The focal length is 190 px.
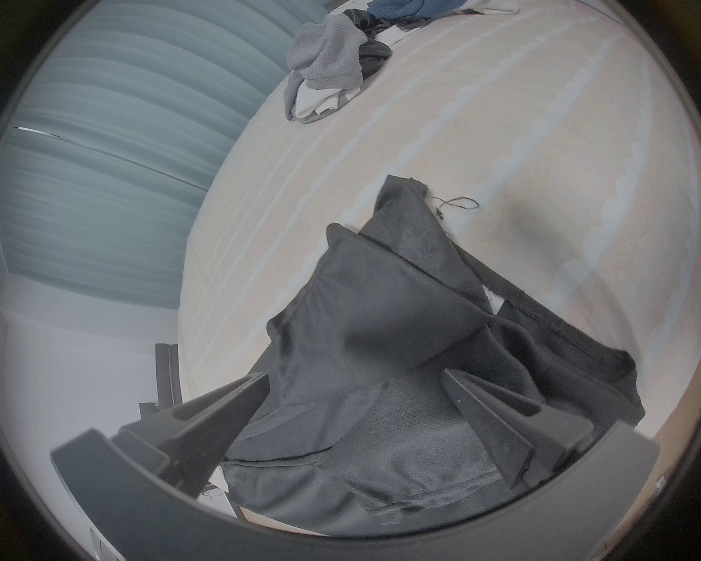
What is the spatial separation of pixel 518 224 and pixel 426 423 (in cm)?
13.1

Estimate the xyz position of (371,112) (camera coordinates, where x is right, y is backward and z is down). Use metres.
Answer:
(0.026, -0.181, -0.203)

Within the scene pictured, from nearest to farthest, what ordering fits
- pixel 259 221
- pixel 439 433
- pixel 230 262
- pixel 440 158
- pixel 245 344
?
pixel 439 433, pixel 440 158, pixel 245 344, pixel 259 221, pixel 230 262

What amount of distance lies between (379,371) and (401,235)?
0.09 m

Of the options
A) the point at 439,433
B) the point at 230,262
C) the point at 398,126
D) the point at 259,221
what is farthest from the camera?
the point at 230,262

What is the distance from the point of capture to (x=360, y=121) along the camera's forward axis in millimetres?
189

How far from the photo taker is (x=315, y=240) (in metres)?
0.19

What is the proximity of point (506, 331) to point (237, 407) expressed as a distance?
0.13 m

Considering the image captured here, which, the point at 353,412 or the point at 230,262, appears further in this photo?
the point at 230,262

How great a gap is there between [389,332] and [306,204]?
0.570 ft

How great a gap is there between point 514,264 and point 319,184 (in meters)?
0.20

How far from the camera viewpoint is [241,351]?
0.832 ft

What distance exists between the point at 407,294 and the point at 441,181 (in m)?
0.09

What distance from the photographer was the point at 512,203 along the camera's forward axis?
0.09 metres

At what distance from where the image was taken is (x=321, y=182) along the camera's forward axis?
0.20m

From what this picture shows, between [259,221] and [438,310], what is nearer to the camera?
[438,310]

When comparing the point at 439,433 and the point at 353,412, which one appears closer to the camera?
the point at 439,433

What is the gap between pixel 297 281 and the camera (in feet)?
0.64

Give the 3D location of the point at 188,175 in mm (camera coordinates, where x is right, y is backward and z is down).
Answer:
(-1133, -960, -741)

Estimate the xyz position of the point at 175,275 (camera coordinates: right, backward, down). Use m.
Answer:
(-1.777, -1.506, -0.053)

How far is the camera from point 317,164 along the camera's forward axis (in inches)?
8.62

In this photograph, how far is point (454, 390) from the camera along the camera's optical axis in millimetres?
74

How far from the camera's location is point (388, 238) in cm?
12.7
